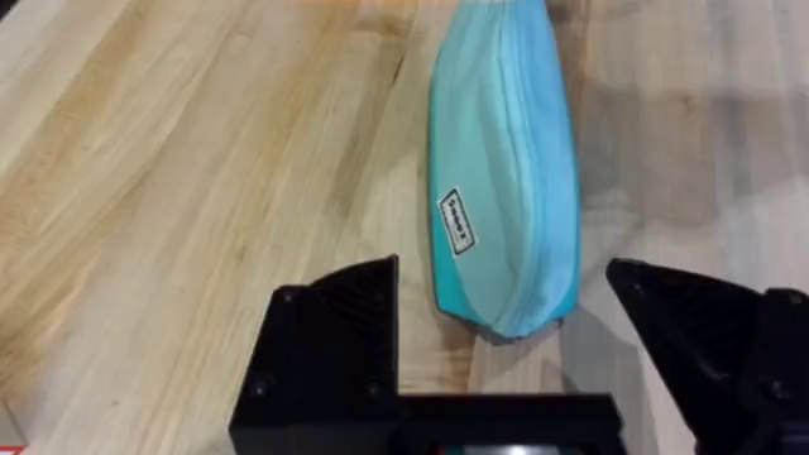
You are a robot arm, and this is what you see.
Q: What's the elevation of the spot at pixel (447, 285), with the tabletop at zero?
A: Its height is 0.016 meters.
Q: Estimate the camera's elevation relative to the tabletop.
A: The camera is at 0.258 meters.
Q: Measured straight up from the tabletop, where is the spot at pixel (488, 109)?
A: It's 0.089 meters up.
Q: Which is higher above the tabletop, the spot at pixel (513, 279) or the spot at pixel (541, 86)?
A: It's the spot at pixel (541, 86).
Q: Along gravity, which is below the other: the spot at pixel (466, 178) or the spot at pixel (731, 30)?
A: The spot at pixel (731, 30) is lower.
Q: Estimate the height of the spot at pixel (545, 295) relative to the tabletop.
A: It's 0.059 meters up.
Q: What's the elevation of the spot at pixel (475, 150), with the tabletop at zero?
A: Its height is 0.073 meters.
